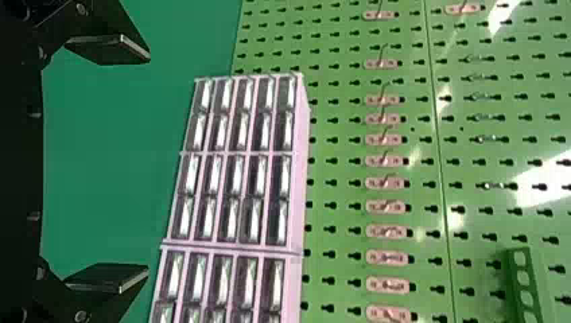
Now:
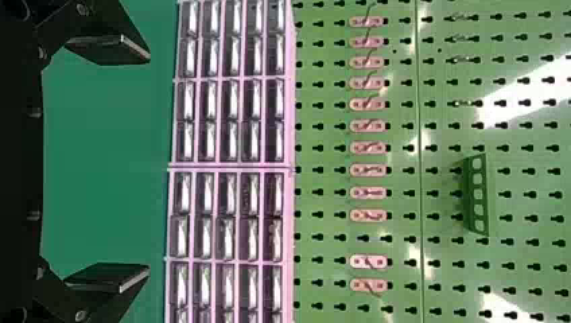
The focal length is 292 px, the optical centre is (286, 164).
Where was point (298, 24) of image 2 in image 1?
[312, 102]
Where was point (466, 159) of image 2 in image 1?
[506, 251]
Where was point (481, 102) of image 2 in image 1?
[516, 185]
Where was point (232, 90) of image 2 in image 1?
[236, 165]
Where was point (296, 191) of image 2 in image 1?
[304, 278]
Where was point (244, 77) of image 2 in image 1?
[250, 152]
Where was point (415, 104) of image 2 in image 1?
[438, 184]
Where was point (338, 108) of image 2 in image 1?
[353, 186]
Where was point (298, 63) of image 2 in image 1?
[311, 139]
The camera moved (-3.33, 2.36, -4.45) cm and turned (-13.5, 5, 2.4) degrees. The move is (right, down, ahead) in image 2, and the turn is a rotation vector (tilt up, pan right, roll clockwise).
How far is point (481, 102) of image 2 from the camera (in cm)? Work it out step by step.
Match in image 1: (516, 185)
Lens distortion: small
Corrected for the turn = (516, 185) rotated by (13.5, -5, -2.4) degrees = (479, 108)
Disparity in y = 108 - 102 = 6 px, too small to triangulate
Estimated depth ≈ 63.8 cm
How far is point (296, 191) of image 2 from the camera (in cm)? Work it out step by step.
Match in image 1: (304, 278)
Lens distortion: small
Corrected for the turn = (304, 278) rotated by (13.5, -5, -2.4) degrees = (281, 204)
Disparity in x = 281 - 296 = -15 px
Pixels from centre = 281 - 286 = -5 px
Depth = (focal length * move right - pixels from centre * move ahead) / disparity = (292 * (-3.33) - (-5) * (-4.45)) / (-15) = (-972.36 - 22.25) / (-15) = -994.61 / (-15) = 66.3 cm
